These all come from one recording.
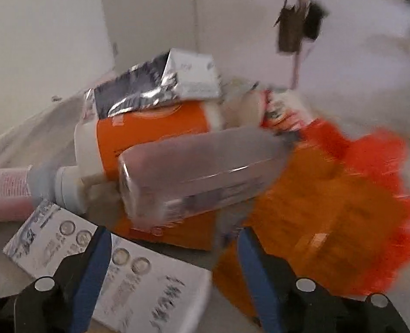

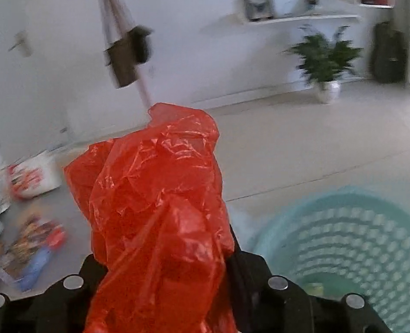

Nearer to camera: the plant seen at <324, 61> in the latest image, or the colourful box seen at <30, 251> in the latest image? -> colourful box
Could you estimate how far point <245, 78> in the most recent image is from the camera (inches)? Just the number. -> 71.0
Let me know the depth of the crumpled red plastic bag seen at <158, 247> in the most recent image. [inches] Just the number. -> 2.8
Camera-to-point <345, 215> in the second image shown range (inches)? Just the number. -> 13.5
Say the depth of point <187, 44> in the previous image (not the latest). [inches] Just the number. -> 70.3
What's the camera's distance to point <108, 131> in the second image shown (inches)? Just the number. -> 76.5
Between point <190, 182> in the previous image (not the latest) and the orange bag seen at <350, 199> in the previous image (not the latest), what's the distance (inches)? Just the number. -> 3.6
